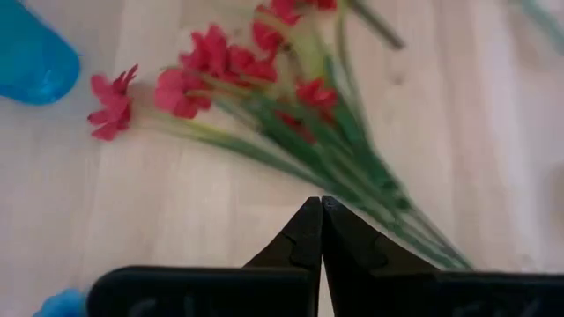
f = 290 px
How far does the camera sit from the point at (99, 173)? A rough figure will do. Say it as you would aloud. Twenty centimetres
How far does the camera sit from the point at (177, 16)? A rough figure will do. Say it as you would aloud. Twenty-two centimetres
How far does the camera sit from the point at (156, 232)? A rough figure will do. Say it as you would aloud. Nineteen centimetres
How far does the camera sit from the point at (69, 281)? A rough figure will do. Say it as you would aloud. Eighteen centimetres
